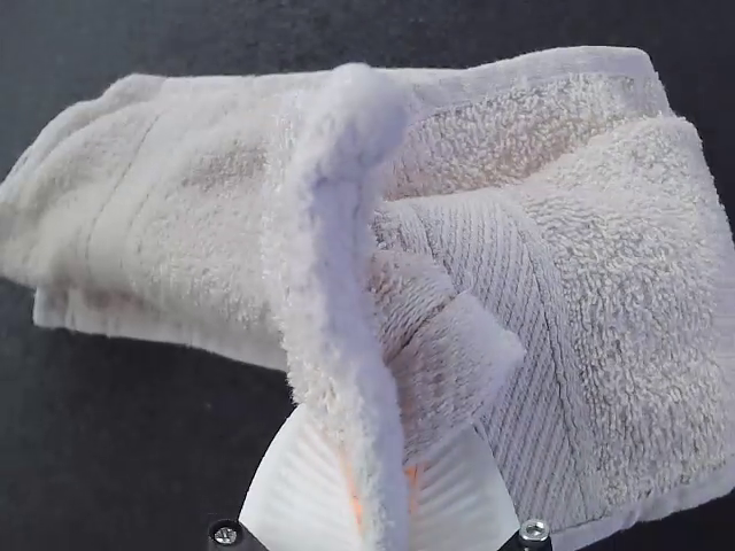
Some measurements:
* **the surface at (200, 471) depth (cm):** 21.2
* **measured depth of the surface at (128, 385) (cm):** 23.1
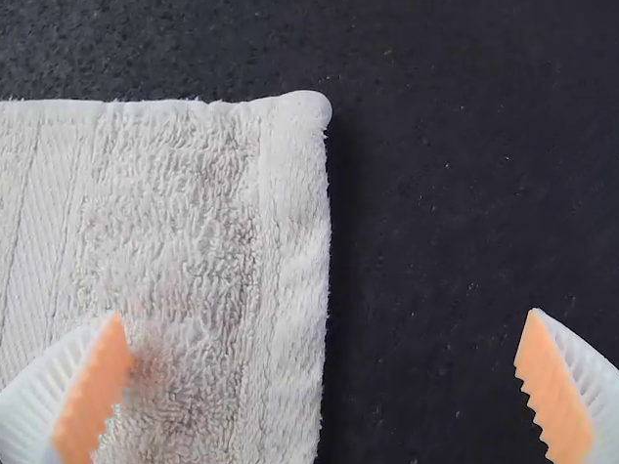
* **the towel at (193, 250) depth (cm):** 12.5
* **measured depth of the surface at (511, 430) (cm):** 11.5
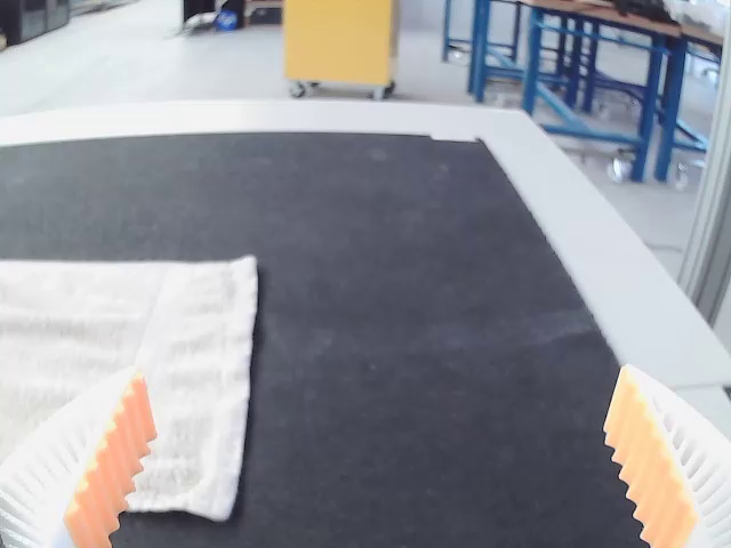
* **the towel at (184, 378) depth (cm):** 39.5
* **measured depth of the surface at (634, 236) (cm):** 64.1
